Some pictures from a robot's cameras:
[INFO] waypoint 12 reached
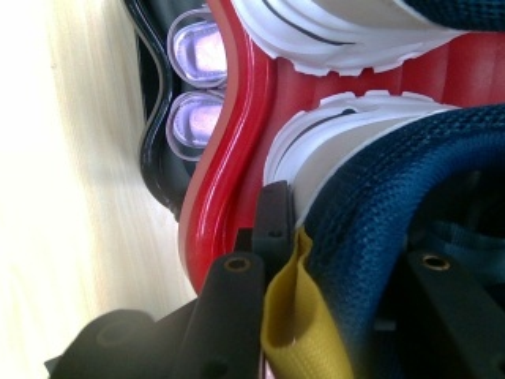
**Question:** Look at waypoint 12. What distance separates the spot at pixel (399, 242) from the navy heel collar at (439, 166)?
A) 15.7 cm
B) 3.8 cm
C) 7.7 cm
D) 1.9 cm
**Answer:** D

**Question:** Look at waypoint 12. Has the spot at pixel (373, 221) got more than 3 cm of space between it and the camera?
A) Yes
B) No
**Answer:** A

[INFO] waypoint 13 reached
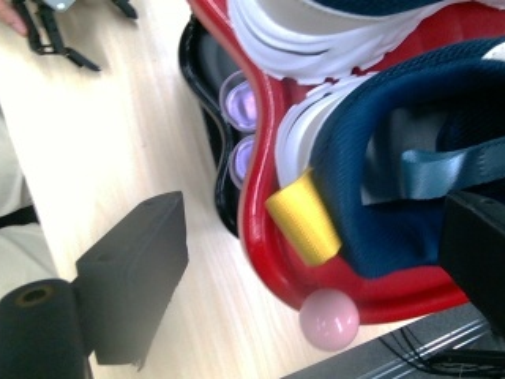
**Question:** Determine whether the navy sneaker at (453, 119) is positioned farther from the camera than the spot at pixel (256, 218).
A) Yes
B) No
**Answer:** B

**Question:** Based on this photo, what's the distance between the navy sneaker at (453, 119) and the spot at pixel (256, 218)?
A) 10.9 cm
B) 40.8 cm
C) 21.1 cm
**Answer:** A

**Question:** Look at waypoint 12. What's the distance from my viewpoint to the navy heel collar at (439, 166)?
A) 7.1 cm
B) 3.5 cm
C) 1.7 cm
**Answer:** A

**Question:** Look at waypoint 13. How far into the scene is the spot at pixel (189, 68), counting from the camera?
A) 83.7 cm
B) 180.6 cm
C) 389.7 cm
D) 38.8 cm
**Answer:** D

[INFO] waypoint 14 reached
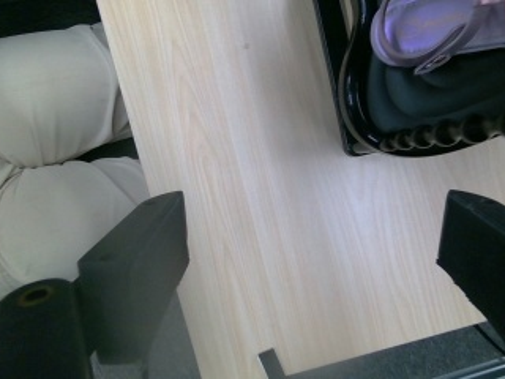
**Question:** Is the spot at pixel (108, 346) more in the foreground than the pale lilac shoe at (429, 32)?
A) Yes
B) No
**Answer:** A

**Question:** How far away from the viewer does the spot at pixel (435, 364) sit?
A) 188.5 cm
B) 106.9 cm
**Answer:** B

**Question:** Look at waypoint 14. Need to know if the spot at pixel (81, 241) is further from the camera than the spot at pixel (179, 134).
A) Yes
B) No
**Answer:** A

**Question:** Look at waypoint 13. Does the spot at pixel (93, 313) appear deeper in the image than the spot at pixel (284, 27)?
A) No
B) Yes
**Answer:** A

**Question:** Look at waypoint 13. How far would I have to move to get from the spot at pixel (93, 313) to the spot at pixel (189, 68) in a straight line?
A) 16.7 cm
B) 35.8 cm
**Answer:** B

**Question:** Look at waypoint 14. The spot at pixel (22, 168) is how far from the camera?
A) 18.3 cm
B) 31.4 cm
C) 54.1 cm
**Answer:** C

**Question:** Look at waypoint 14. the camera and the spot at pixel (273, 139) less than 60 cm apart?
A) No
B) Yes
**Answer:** B

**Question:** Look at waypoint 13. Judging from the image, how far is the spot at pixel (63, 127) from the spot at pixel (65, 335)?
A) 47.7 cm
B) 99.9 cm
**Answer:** A

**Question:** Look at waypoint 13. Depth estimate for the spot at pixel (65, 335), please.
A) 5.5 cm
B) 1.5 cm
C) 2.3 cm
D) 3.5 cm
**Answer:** A

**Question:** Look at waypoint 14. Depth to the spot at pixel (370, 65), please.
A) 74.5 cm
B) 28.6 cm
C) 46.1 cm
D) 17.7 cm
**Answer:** B

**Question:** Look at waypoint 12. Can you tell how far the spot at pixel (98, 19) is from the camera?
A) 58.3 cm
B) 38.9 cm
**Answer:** B

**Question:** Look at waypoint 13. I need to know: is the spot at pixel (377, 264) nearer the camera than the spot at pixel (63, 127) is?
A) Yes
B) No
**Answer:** A

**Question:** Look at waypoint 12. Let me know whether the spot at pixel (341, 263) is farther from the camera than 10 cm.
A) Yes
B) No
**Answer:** B

